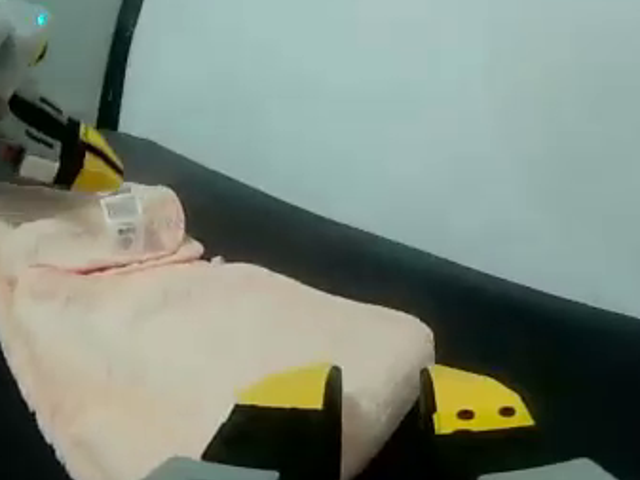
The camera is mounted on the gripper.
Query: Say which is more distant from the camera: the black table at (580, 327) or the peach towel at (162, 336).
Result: black table
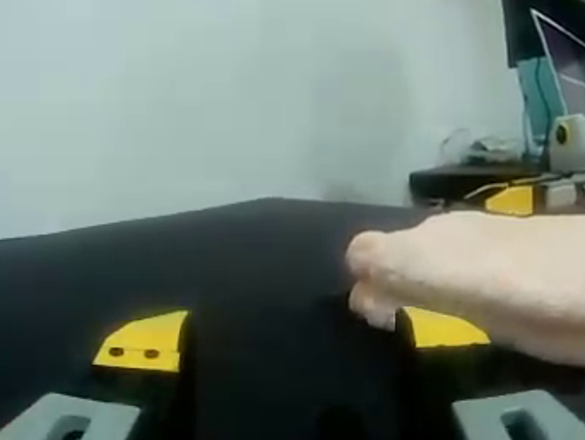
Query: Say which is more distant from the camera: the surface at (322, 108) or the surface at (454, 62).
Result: surface at (454, 62)
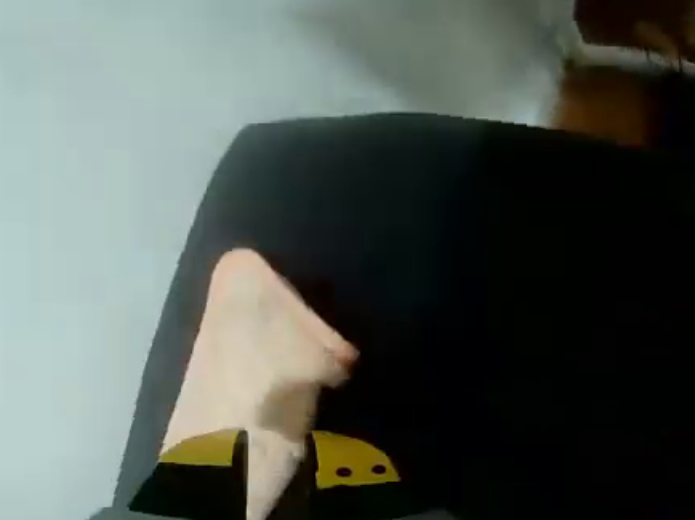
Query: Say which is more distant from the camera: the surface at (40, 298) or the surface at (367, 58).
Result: surface at (367, 58)
